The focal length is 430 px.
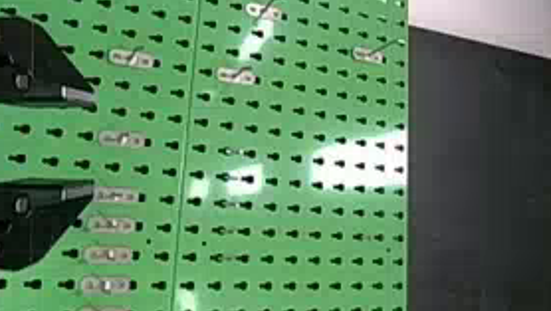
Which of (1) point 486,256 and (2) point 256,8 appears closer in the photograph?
(2) point 256,8

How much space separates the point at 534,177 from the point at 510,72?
11.56 inches

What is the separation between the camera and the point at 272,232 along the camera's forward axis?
0.846m

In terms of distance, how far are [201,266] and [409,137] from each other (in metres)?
0.581

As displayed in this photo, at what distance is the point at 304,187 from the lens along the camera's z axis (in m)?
0.863

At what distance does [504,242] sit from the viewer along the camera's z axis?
1116mm

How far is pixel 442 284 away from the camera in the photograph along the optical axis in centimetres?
103.9

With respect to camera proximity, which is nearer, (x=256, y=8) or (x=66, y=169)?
(x=66, y=169)

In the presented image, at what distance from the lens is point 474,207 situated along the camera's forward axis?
43.04 inches

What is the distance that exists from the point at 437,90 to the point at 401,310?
53.8 cm

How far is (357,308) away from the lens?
2.889 feet

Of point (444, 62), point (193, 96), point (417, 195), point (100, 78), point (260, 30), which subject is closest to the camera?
point (100, 78)

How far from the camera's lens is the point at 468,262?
1.071m

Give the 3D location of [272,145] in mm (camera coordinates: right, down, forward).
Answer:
(-7, -20, 848)

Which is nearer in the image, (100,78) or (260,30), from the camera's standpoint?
(100,78)

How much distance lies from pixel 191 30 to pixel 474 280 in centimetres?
89.3

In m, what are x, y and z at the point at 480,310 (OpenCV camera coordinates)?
(0.504, 0.380, 1.072)

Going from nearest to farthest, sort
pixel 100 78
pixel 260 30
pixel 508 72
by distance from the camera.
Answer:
1. pixel 100 78
2. pixel 260 30
3. pixel 508 72

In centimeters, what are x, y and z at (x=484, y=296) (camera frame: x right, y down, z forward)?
(51.8, 34.8, 108.0)

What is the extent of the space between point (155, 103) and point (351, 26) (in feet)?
1.538

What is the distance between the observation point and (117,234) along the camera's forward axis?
2.391ft

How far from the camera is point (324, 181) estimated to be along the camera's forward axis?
2.886 feet

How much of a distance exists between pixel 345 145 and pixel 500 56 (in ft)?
1.951
